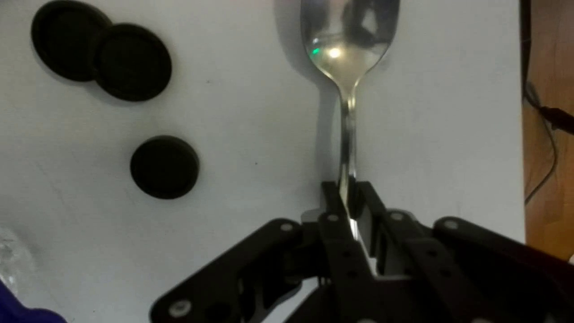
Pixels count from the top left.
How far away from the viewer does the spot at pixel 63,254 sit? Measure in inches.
7.0 inches
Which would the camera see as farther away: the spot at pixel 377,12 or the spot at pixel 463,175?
The spot at pixel 463,175
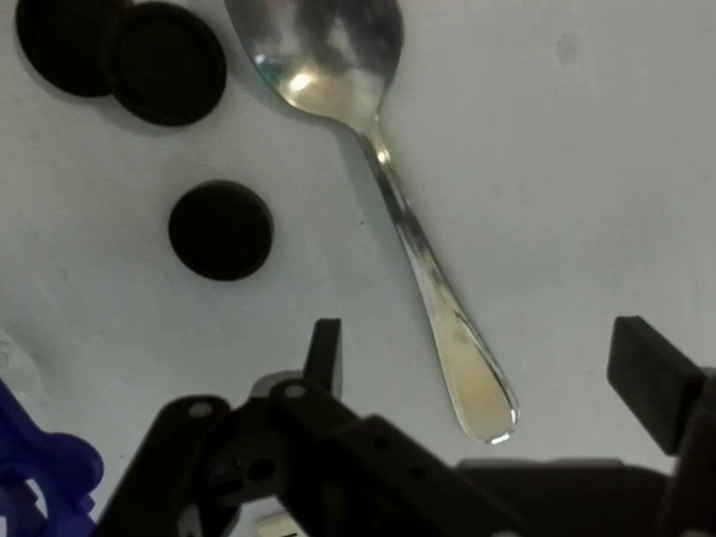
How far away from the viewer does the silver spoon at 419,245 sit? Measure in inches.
6.9 inches
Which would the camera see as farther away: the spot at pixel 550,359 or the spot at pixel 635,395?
The spot at pixel 550,359
